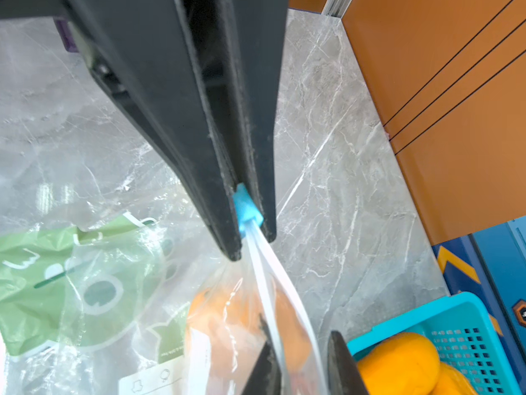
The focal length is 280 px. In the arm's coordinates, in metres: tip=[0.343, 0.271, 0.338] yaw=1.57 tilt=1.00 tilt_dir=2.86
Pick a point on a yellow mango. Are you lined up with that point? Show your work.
Yellow mango: pixel (399, 369)
Going straight down, the gripper lands at: (307, 347)
Error right in the picture ≈ 0.245 m
Error up in the picture ≈ -0.027 m
Picture right, in the arm's axes = (cos(yaw), sin(yaw)) = (cos(1.57), sin(1.57)) = (0.001, 1.000)
Picture up, in the arm's axes = (-sin(yaw), cos(yaw)) = (-1.000, 0.001)
Move = error right × picture right + error up × picture up = 0.245 × (0.001, 1.000) + (-0.027) × (-1.000, 0.001) = (0.027, 0.245) m
Goal = tip + move = (0.343, 0.271) + (0.027, 0.245) = (0.370, 0.516) m
Length of the move = √(0.027² + 0.245²) = 0.246 m
Lined up (within 0.02 m)? 0.246 ≥ 0.02, so no
